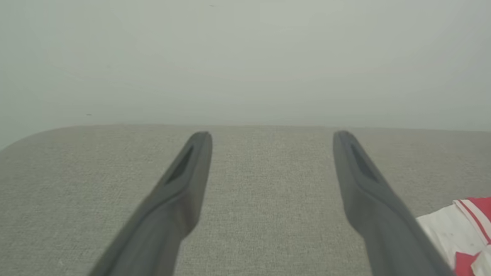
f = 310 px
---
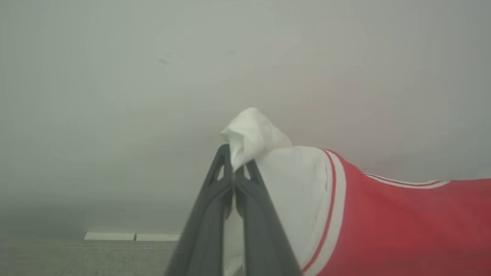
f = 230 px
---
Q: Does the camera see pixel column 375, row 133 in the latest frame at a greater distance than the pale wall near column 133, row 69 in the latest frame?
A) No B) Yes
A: B)
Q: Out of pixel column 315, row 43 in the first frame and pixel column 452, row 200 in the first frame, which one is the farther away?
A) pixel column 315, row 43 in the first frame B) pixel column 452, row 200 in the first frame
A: A)
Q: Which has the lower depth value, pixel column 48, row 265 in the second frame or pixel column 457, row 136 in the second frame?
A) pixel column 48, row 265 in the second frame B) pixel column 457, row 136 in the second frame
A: A)
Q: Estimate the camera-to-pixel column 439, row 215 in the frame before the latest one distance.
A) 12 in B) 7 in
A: A)
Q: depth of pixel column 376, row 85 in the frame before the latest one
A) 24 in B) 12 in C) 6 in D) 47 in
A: A)
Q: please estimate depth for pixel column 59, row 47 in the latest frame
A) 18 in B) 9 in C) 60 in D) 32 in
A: B)
